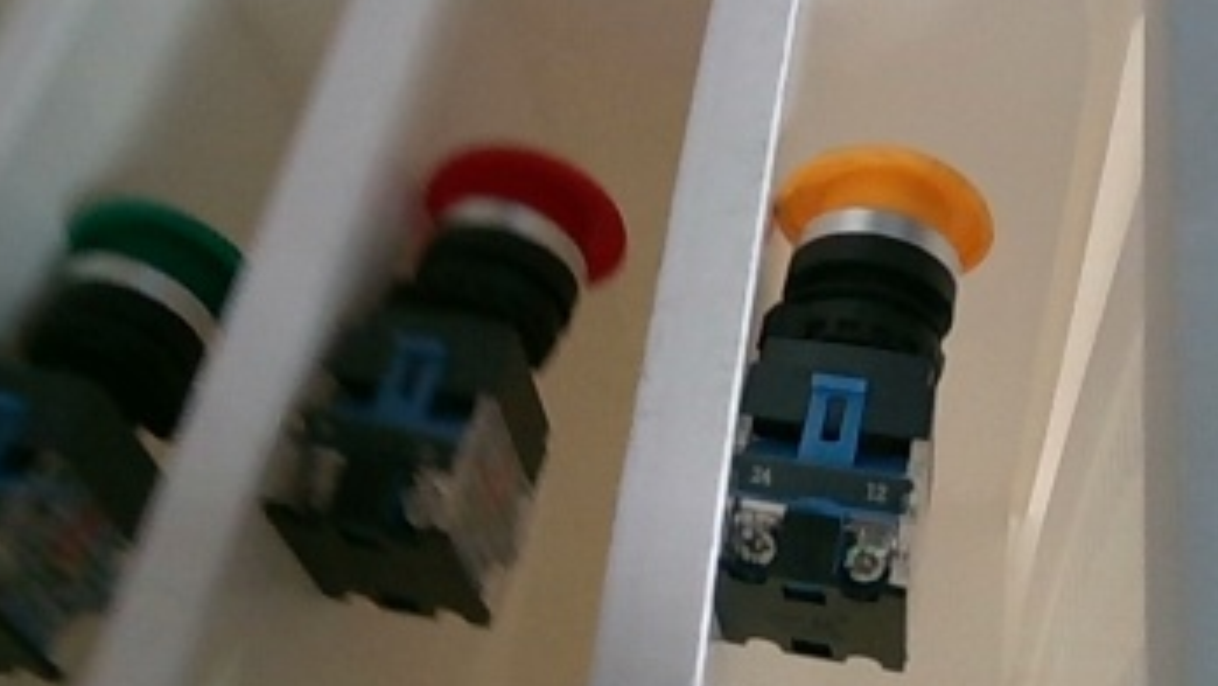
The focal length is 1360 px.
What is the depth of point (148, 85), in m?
0.262
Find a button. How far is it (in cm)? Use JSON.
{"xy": [862, 323], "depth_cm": 18.4}
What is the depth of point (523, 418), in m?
0.218
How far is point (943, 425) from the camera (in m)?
0.314
